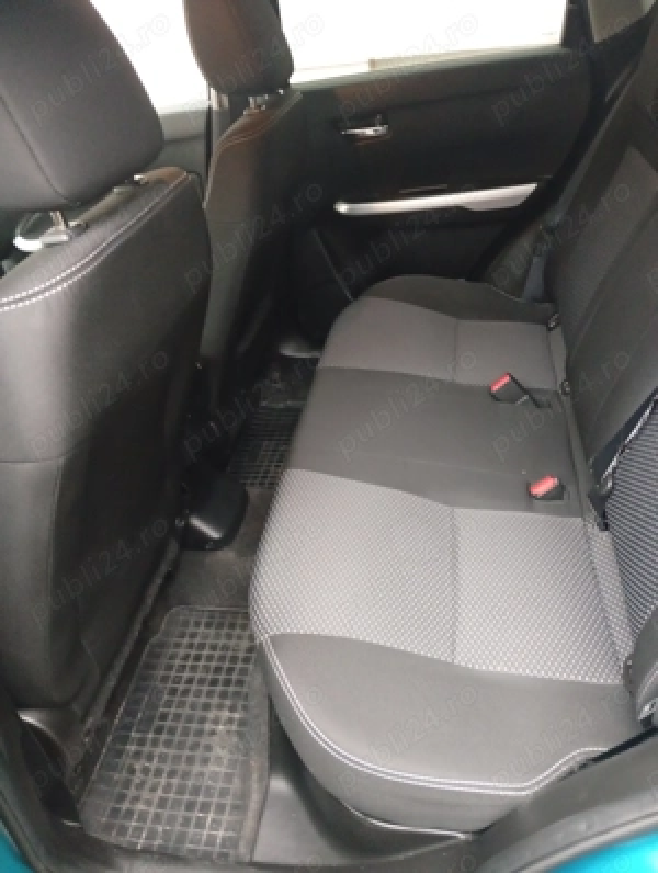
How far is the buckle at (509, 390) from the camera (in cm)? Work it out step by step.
Edge pixels: (496, 379), (519, 403)
True span ≈ 6.4 cm
Span in pixels = sqrt((519 - 496)^2 + (403 - 379)^2) = 33 px
Focal length ≈ 680 px
Distance from the camera = focal length * true span / span in pixels = 680 * 6.4 / 33 = 131.9 cm
